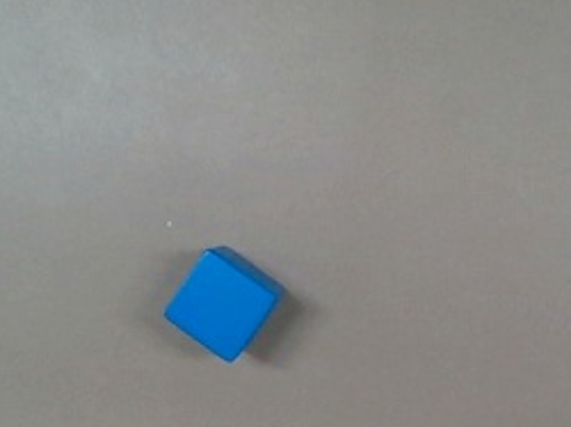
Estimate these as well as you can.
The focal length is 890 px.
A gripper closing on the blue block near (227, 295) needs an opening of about 5.0 centimeters.
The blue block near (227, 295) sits 51.4 centimeters from the camera.
